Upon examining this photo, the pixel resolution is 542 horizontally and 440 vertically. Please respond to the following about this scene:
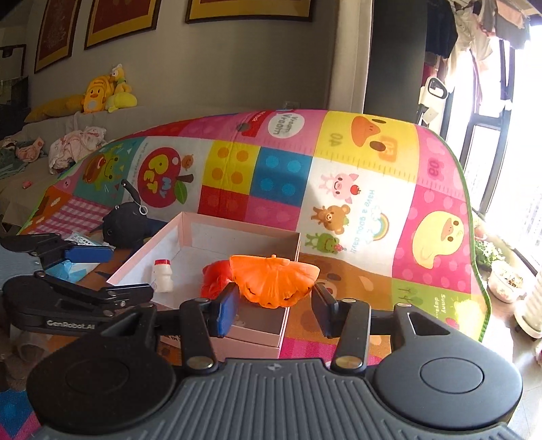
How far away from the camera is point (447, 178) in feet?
1.331

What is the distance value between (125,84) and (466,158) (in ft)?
11.212

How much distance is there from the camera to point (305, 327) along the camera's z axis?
0.300m

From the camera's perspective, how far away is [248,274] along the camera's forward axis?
13.6cm

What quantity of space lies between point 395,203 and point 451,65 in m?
2.037

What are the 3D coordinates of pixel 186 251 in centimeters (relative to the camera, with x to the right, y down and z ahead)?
(-14.9, 4.0, 41.0)

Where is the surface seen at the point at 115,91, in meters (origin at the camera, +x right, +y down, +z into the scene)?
(-0.990, -0.855, 1.179)

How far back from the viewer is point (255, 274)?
136 mm

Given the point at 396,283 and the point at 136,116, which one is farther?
the point at 136,116

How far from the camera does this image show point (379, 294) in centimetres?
40.0

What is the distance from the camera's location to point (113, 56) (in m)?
1.131

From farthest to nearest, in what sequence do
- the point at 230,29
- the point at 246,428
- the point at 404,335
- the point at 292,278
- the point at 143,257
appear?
the point at 230,29, the point at 143,257, the point at 292,278, the point at 404,335, the point at 246,428

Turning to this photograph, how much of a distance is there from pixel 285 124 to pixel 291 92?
0.821 m

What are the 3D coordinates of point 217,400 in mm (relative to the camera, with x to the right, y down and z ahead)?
(-12, 36, 43)

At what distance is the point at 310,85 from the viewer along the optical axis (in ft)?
3.637

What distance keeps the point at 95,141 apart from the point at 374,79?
1.290 meters

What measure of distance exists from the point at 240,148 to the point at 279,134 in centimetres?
8.1

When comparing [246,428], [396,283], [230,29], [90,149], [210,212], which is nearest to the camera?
[246,428]

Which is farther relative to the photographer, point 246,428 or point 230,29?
point 230,29

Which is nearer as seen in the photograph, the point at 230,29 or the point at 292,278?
the point at 292,278

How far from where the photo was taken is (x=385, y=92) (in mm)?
771

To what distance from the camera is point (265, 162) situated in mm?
463

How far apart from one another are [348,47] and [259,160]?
1.428ft
